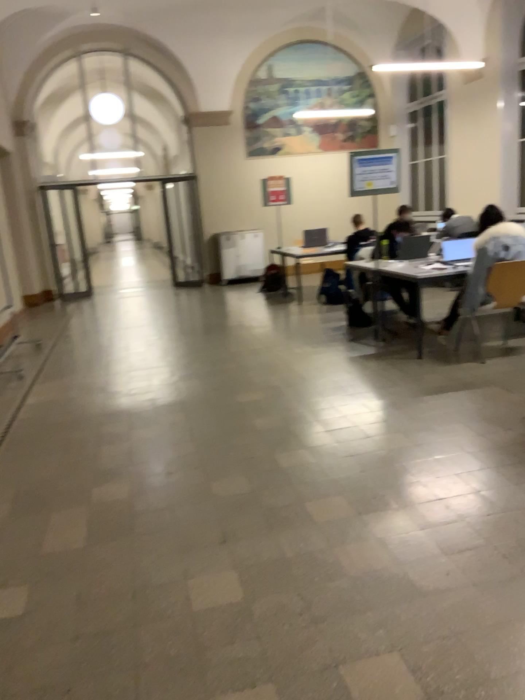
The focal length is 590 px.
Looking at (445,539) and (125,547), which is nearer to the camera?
(445,539)

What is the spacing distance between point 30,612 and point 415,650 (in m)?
1.38

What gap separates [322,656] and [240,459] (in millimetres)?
1586

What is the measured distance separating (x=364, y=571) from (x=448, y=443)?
1305mm

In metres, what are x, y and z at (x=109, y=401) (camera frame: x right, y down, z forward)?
(-1.18, 0.46, 4.55)

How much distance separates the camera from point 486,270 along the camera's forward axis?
482cm

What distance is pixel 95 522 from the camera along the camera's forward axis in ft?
9.06

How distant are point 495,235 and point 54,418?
12.3 ft

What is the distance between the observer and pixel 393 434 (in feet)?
11.5

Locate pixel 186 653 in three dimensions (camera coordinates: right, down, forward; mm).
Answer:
(-242, 1001, 1884)

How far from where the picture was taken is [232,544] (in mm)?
2484

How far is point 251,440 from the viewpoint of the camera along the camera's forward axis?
3.61m

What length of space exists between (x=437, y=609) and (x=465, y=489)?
35.0 inches

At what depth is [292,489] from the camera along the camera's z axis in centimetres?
293

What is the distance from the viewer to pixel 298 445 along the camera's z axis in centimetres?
347

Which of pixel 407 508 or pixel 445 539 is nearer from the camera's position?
pixel 445 539

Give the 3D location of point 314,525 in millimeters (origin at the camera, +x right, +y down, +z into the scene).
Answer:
(234, 802, 2574)

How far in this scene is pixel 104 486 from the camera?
123 inches

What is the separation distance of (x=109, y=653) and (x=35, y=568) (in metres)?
0.69

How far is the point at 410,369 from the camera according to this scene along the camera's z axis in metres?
4.75
